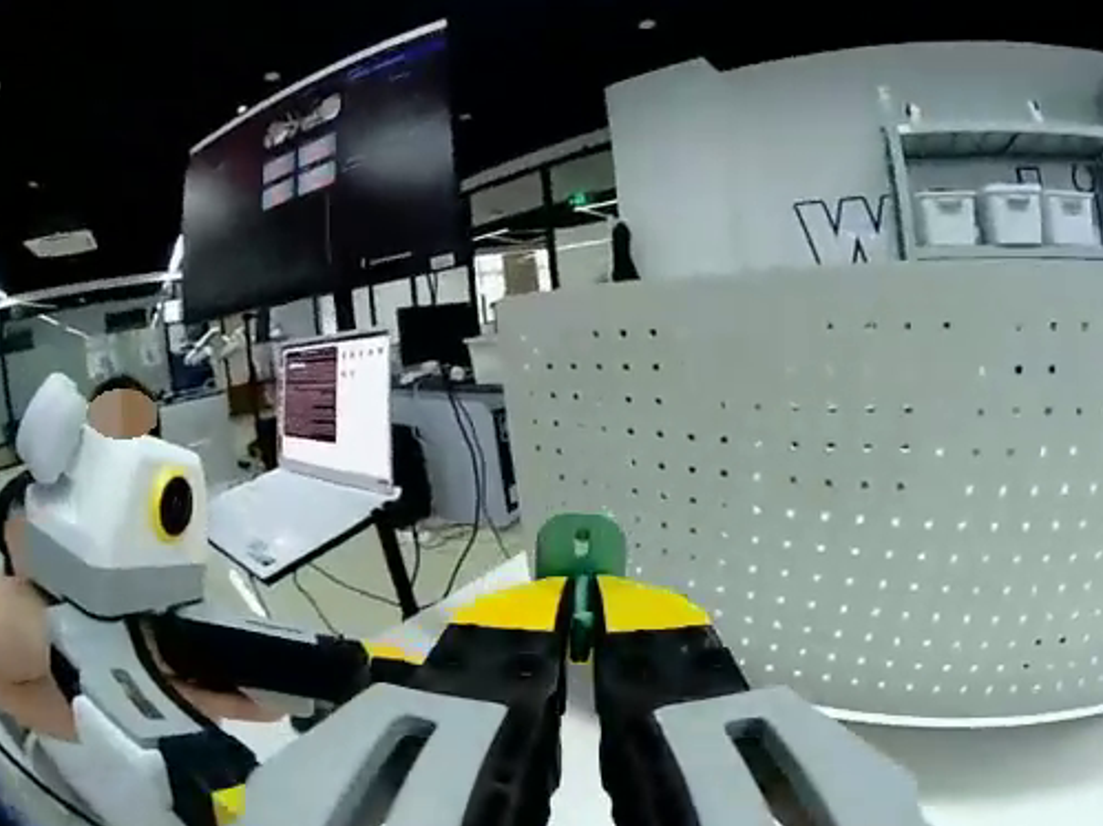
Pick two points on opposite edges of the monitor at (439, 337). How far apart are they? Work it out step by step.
True span ≈ 34.9 cm
Opposite edges: (439, 305), (439, 363)
Span in the image = 363 - 305 = 58 px
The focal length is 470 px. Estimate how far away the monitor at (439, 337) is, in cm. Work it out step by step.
Depth = focal length × true span / span in the image = 470 × 34.9 / 58 = 282.8 cm
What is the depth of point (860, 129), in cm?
206.7
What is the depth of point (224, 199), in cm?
60.2
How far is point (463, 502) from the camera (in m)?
2.454
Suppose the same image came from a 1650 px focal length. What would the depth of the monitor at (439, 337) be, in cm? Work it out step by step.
Depth = focal length × true span / span in the image = 1650 × 34.9 / 58 = 992.8 cm
